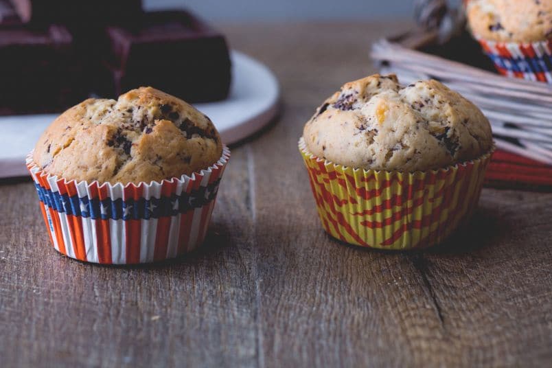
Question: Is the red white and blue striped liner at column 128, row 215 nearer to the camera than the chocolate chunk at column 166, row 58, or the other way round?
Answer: the red white and blue striped liner

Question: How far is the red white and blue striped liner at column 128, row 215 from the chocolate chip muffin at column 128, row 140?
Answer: 26 millimetres

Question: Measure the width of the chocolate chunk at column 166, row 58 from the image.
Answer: 57 millimetres

